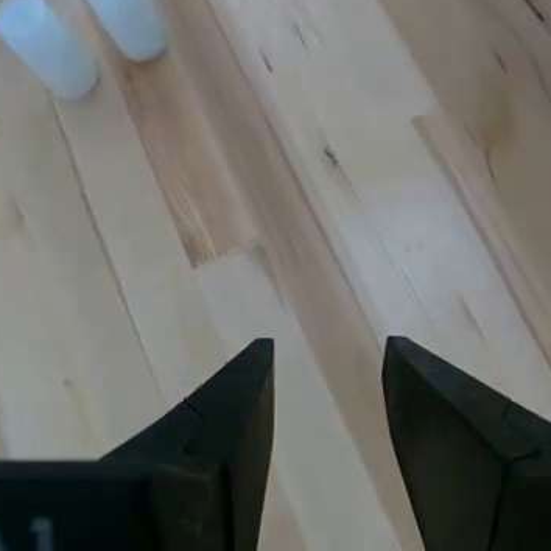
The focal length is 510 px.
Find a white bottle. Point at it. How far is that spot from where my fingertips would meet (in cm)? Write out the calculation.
Where the fingertips would meet: pixel (332, 360), depth ≈ 10.9 cm
White bottle: pixel (36, 35), depth ≈ 27.4 cm
Ahead = object depth - fingertip depth = 27.4 - 10.9 = 16.5 cm
Right of the fingertips ≈ -14.6 cm
Down from the fingertips ≈ -15.0 cm
Distance = sqrt(ahead^2 + right^2 + down^2) = sqrt(16.5^2 + (-14.6)^2 + (-15.0)^2) = 26.7 cm
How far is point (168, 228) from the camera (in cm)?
30.3
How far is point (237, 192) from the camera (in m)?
0.30
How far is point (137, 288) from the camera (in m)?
0.30
